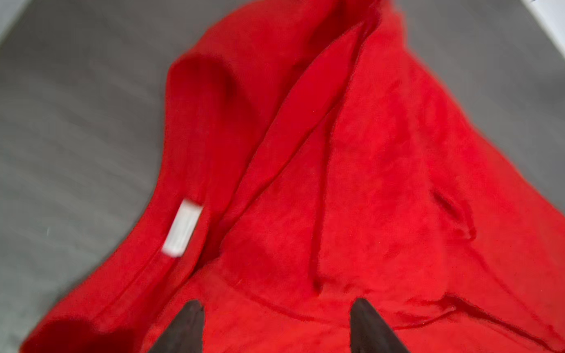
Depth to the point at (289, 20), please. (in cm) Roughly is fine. 16 cm
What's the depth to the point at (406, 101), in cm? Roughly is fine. 19 cm
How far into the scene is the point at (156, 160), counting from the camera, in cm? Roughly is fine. 15 cm
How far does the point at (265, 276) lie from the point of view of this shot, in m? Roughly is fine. 0.16 m
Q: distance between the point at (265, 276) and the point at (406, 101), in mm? 142 mm
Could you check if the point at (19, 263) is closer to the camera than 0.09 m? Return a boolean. False
